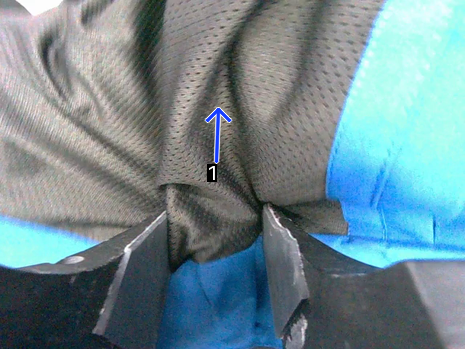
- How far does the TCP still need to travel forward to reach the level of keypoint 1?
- ~2.3 centimeters
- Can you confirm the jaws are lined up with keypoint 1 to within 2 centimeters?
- nope
